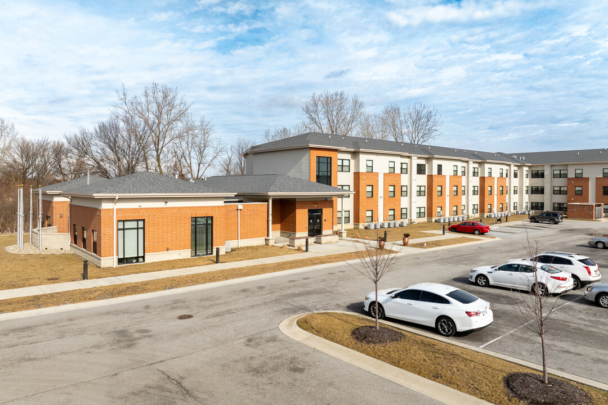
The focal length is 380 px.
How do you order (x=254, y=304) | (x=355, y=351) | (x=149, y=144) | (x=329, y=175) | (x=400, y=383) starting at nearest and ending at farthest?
(x=400, y=383)
(x=355, y=351)
(x=254, y=304)
(x=329, y=175)
(x=149, y=144)

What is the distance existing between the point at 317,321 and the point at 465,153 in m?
63.1

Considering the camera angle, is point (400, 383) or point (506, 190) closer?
point (400, 383)

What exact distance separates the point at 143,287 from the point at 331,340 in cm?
1121

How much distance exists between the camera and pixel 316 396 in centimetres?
845

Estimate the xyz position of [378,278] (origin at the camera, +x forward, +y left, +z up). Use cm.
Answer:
(1344, -264, -270)

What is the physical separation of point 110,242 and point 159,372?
16.1m

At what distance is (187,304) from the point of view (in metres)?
16.1

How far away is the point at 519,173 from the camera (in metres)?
75.1

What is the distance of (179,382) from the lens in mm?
9164

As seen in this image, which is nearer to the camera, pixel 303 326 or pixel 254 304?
pixel 303 326

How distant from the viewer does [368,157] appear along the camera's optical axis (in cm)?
4706

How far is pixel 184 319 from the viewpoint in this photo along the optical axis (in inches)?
553

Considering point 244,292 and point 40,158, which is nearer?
point 244,292

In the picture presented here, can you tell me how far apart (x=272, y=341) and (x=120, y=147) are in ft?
201

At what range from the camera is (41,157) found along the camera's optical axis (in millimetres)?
65312

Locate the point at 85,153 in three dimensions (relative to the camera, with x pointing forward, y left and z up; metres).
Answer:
(63.41, 36.75, 8.18)

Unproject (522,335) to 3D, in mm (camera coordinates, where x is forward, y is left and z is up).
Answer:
(12539, -7268, -4424)

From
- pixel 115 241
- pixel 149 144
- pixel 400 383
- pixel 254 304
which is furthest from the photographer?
pixel 149 144

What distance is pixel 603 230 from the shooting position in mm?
46750

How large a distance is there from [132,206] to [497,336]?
69.9 feet

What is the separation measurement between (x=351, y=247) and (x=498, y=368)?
22833 mm

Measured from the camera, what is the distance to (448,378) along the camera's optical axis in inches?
362
